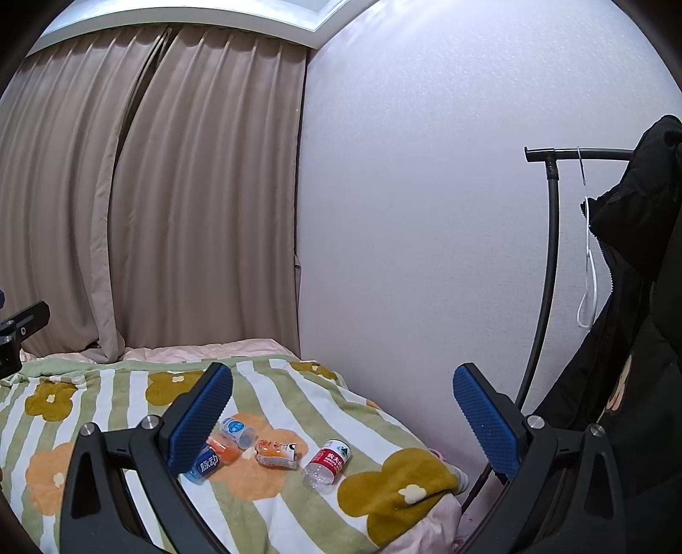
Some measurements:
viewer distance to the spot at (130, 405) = 52.6 cm
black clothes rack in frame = YES
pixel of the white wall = (426, 214)
